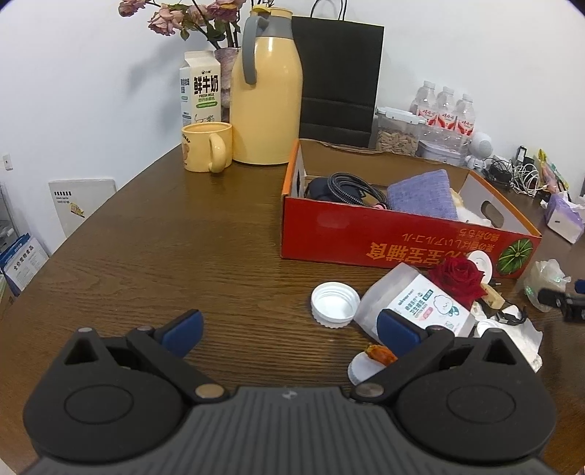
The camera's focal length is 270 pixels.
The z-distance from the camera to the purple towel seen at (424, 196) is 0.325 metres.
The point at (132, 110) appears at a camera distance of 0.670 metres.
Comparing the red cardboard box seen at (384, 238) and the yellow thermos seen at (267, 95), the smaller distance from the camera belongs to the red cardboard box.
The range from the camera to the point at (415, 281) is 0.199 metres.
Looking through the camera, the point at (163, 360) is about 0.071 metres away.
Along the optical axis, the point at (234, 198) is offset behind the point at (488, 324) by 0.187 metres.
